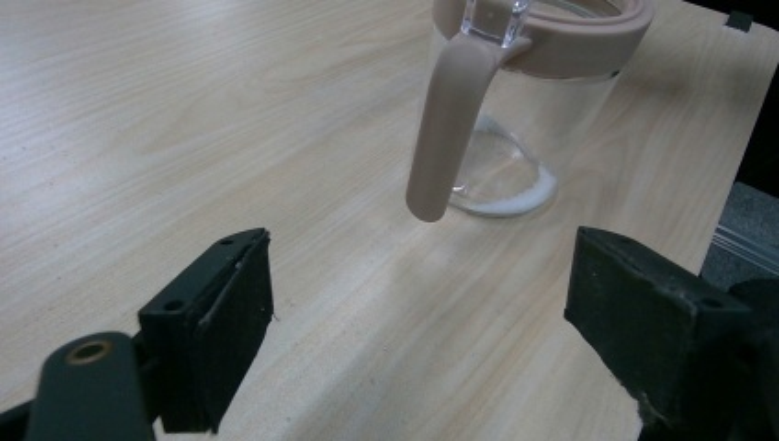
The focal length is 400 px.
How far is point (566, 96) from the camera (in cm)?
14.8
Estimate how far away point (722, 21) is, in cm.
40.1
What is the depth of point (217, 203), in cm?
18.3
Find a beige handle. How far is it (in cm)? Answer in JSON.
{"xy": [471, 57], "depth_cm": 11.7}
